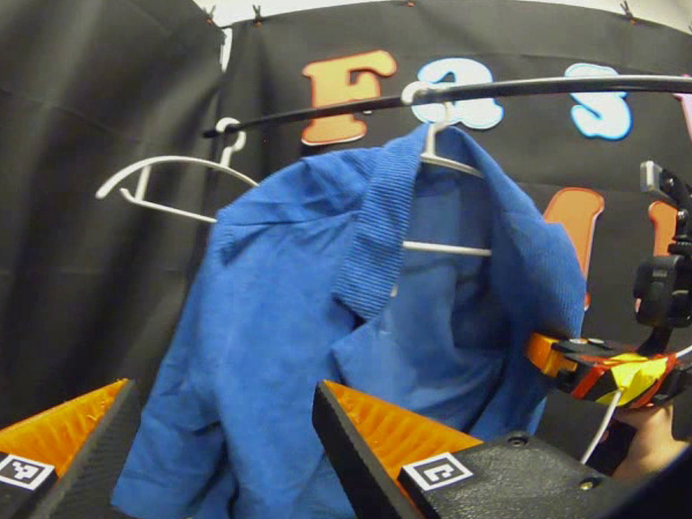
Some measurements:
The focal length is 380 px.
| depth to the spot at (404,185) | 302 mm. |
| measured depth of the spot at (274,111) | 974 mm. |
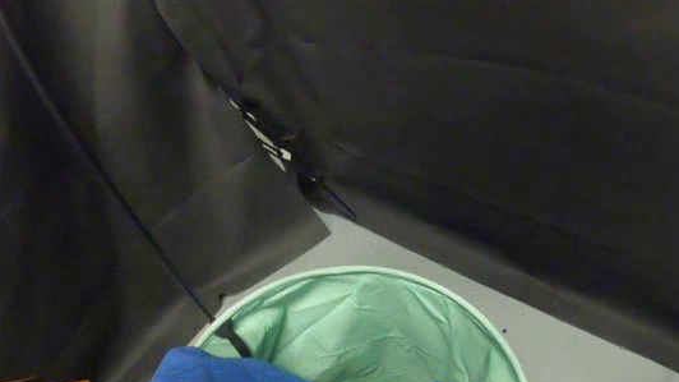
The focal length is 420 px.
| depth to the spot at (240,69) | 933 mm. |
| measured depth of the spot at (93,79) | 764 mm. |
